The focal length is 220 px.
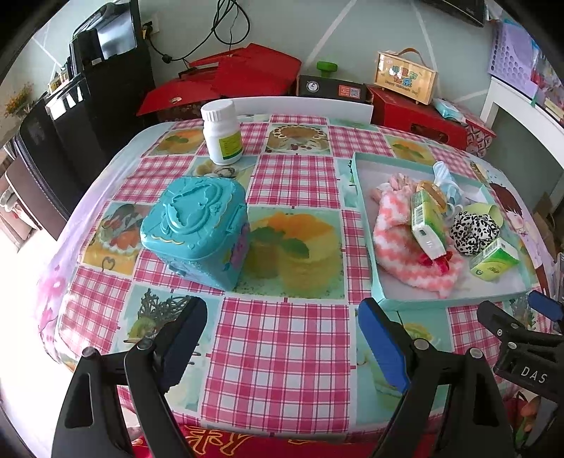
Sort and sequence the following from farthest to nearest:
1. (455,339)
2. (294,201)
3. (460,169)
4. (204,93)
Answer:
1. (204,93)
2. (460,169)
3. (294,201)
4. (455,339)

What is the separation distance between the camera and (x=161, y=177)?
1.032 feet

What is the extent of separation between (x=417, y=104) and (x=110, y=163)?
34.67 inches

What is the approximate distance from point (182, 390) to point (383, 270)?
8.98 inches

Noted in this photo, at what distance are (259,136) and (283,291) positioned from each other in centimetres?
30.7

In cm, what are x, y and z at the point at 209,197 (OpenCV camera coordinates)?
(-5.4, -3.4, 15.7)

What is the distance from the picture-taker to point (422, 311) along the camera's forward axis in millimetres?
181

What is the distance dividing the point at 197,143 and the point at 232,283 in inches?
12.55

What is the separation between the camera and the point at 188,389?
0.144 meters

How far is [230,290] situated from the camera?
203 millimetres

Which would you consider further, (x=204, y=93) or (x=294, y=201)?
(x=204, y=93)

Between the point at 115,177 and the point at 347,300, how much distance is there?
0.451 metres

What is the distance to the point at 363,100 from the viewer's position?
434 millimetres

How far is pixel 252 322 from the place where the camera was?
0.616 feet

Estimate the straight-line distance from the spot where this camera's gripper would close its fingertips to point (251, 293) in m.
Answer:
0.082

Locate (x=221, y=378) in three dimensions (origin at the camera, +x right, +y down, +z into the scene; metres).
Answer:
(-0.051, 0.116, 0.153)

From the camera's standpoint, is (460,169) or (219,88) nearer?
(460,169)

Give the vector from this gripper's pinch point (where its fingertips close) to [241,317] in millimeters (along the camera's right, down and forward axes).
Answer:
(-36, 36, 60)

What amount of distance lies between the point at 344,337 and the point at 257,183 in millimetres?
228

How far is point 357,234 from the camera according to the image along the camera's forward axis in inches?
9.45

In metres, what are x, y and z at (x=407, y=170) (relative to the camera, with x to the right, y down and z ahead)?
(0.207, -0.117, 0.296)

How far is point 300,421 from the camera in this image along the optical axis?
0.128m

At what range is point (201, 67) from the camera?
0.540 meters

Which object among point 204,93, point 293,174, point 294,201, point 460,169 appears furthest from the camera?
point 204,93

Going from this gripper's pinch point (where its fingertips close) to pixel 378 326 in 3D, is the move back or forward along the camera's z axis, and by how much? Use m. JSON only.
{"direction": "back", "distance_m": 0.046}

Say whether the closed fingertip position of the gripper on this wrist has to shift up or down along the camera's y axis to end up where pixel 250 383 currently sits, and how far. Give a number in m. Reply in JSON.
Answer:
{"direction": "down", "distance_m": 0.083}

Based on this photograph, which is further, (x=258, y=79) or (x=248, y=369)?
(x=258, y=79)
